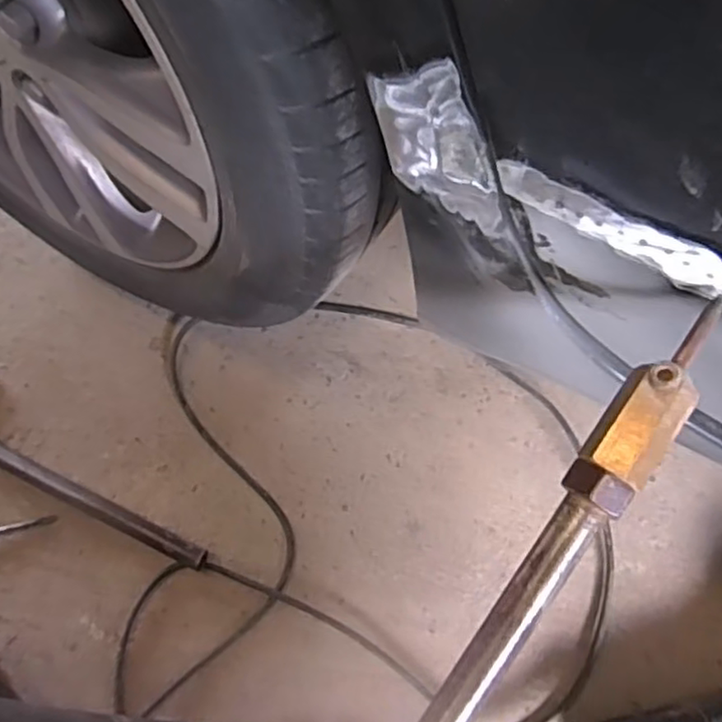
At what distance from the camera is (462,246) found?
31.5 centimetres

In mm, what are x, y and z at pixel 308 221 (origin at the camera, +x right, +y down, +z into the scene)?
(-33, -84, 407)

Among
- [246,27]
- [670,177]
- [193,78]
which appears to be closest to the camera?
[670,177]

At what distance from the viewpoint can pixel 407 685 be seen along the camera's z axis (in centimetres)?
56.6

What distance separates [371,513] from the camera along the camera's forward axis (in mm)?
643

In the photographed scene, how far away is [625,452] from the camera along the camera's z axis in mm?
230

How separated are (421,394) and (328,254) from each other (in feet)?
0.948

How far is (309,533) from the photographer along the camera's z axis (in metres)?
0.631

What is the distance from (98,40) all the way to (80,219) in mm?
223

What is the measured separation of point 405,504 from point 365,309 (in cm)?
22.6

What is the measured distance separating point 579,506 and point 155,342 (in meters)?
0.573

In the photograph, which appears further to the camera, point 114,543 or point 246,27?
point 114,543

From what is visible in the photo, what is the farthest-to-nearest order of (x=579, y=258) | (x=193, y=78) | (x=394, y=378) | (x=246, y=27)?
(x=394, y=378) > (x=193, y=78) > (x=246, y=27) > (x=579, y=258)

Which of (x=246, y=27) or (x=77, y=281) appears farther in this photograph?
(x=77, y=281)

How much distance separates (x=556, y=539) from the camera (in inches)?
9.15

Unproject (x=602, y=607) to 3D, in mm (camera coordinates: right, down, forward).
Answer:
(225, 232, 610)

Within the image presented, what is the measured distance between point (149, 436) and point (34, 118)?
12.17 inches

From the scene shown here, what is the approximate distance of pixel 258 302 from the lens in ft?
1.702

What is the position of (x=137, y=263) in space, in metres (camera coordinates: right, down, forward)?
(-0.216, -0.092, 0.636)

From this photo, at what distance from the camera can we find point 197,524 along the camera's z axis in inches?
25.12

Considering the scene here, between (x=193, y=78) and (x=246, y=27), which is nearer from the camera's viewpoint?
(x=246, y=27)

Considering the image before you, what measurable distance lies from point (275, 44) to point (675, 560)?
577 mm

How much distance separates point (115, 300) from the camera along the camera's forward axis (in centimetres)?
73.8
